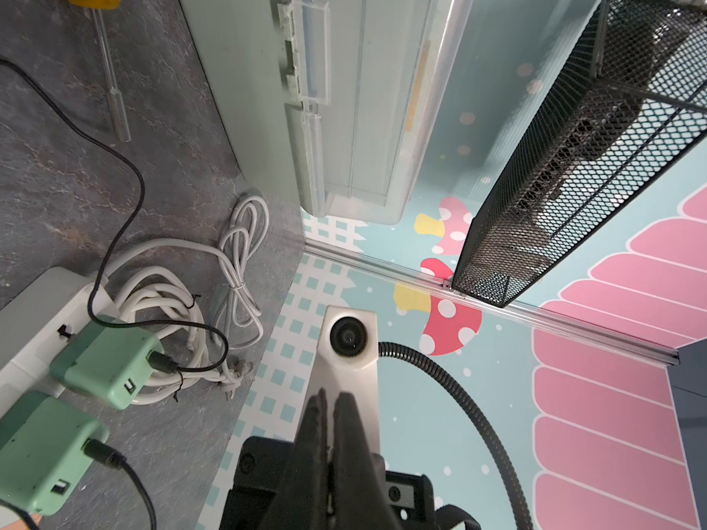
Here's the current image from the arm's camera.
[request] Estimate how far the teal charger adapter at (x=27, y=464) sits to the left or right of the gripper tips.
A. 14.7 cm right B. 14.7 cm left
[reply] B
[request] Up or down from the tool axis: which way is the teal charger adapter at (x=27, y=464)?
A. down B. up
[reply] A
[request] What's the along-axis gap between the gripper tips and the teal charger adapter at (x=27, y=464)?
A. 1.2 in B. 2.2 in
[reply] A
